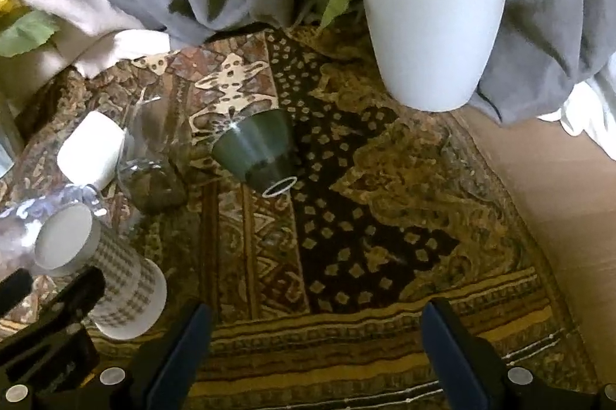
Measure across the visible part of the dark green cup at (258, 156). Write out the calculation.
Actual size ≈ 5.8 cm
Edges: (226, 169), (294, 144)
Apparent size = sqrt((294 - 226)^2 + (169 - 144)^2) = 72 px
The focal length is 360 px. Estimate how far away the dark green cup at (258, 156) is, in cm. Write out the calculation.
Distance from the camera = focal length * actual size / apparent size = 360 * 5.8 / 72 = 29.0 cm
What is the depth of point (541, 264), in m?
0.237
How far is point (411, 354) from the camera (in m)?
0.215
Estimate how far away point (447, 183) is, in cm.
29.2
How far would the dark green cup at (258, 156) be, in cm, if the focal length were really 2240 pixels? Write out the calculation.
Distance from the camera = focal length * actual size / apparent size = 2240 * 5.8 / 72 = 180.4 cm
